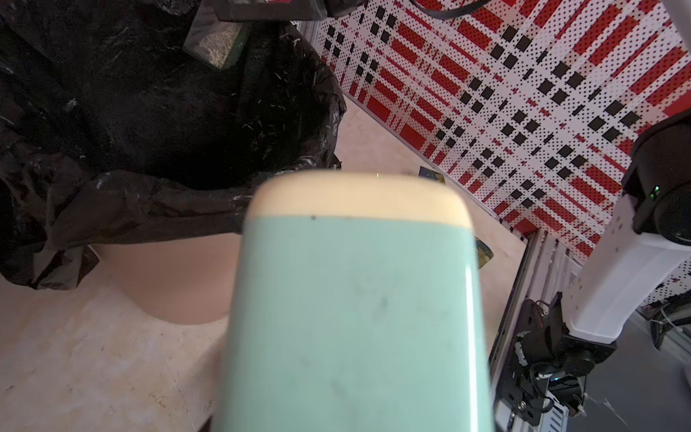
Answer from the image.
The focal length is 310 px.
At what distance from the camera does the spot at (x=302, y=355) appear? Answer: 55 mm
Give the depth of the spot at (x=650, y=310) relative to the camera. Answer: 691 mm
The spot at (x=580, y=88): more than 740 mm from the lens or not? Yes or no? Answer: No
What's the spatial distance between the spot at (x=222, y=18) and the spot at (x=107, y=415)? Answer: 384 mm
